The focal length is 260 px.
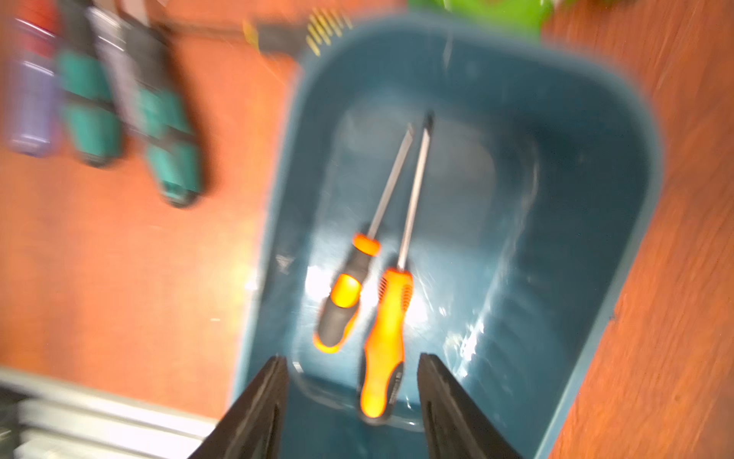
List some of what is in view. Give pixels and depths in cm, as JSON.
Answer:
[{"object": "teal storage box", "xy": [588, 222], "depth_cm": 13.0}]

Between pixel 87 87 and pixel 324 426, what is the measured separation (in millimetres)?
264

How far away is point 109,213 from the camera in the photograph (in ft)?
0.656

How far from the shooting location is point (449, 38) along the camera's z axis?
0.356ft

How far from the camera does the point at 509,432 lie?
149 millimetres

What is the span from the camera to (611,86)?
10.3 cm

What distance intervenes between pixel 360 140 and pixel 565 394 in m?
0.171

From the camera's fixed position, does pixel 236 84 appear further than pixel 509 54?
Yes

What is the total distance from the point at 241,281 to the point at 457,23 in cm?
20.0

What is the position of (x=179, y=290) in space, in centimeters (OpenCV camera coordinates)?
(-14.3, 4.7, 20.6)

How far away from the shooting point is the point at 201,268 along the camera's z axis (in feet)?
0.661

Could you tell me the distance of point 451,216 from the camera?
0.178 m

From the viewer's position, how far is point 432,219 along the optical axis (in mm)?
179

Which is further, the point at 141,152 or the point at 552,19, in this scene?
the point at 141,152

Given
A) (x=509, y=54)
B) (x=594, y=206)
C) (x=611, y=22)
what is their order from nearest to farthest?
(x=509, y=54) → (x=594, y=206) → (x=611, y=22)

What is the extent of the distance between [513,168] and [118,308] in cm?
31.9

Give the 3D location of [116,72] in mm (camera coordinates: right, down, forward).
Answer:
(-163, -97, 173)

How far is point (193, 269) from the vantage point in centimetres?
20.2
